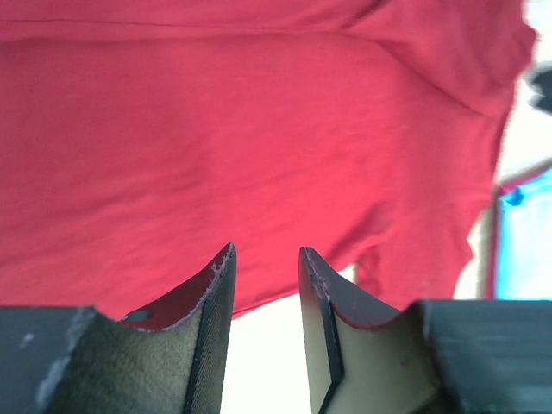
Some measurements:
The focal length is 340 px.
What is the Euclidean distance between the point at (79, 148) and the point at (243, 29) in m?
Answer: roughly 0.136 m
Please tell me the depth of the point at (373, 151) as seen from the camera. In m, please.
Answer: Roughly 0.321 m.
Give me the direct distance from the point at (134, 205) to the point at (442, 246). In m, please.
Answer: Somewhere around 0.344 m.
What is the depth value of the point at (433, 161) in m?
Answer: Around 0.358 m.
